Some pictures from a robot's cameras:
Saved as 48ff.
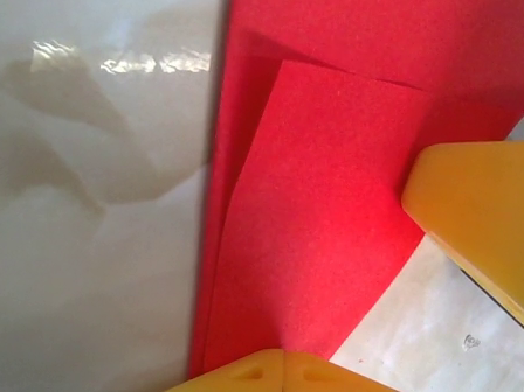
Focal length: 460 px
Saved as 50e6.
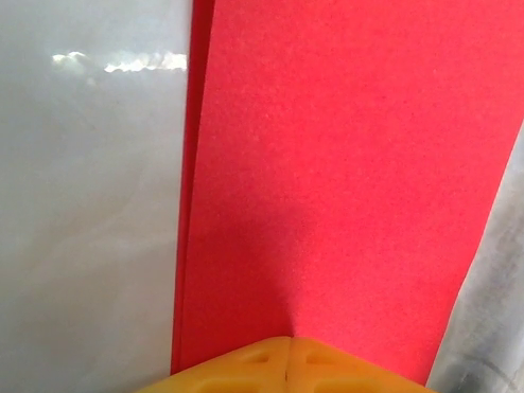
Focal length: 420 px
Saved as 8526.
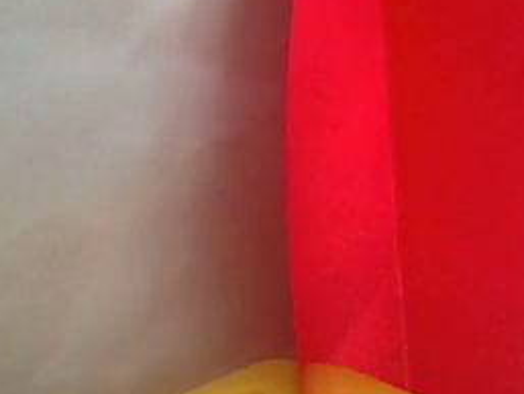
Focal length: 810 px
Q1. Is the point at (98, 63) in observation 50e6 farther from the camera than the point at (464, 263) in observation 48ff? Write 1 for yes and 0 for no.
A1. 0

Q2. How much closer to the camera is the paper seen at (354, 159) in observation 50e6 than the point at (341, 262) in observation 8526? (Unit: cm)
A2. 2.1 cm

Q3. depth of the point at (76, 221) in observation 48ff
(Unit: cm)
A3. 6.4 cm

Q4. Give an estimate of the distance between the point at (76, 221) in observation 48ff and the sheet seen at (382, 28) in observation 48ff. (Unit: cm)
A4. 6.3 cm

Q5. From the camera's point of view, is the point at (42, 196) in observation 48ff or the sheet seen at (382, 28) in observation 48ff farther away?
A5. the sheet seen at (382, 28) in observation 48ff

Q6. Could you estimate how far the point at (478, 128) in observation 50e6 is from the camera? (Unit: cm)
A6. 9.4 cm

